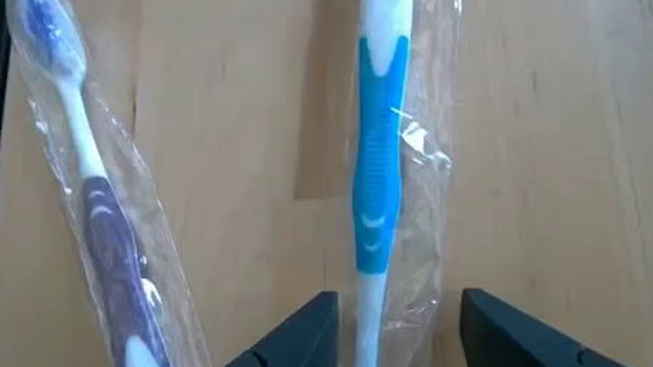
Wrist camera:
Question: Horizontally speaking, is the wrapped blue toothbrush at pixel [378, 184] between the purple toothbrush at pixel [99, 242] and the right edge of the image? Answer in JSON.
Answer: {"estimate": "yes"}

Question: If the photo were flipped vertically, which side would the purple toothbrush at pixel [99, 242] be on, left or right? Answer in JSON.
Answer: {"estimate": "left"}

